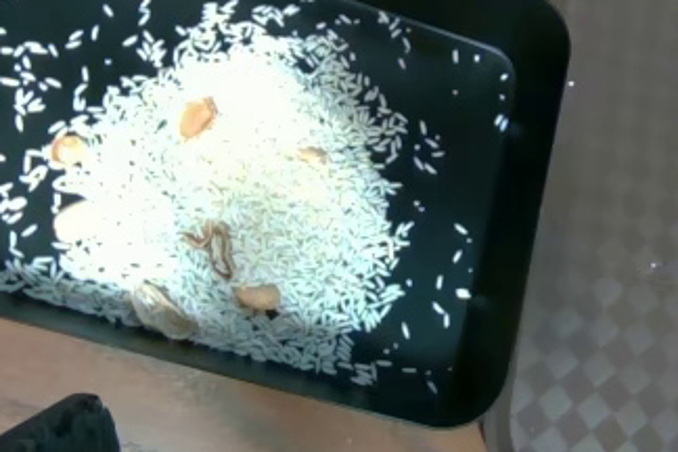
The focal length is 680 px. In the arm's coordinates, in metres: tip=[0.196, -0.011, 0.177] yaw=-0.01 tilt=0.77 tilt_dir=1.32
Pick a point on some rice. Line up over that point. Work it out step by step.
Rice: at (256, 208)
Where the gripper would land: (303, 400)
Gap right in the image ~ -0.021 m
Gap up in the image ~ 0.077 m
Image right, in the arm's axes = (cos(yaw), sin(yaw)) = (cos(-0.01), sin(-0.01)) = (1.000, -0.010)
Image up, in the arm's axes = (-sin(yaw), cos(yaw)) = (0.010, 1.000)
Move = gap right * image right + gap up * image up = -0.021 * (1.000, -0.010) + 0.077 * (0.010, 1.000) = (-0.020, 0.077) m
Target = tip + move = (0.196, -0.011) + (-0.020, 0.077) = (0.176, 0.066) m
Distance to move = sqrt((-0.020)**2 + 0.077**2) = 0.080 m
Lined up already (within 0.02 m)? 0.080 >= 0.02, so no
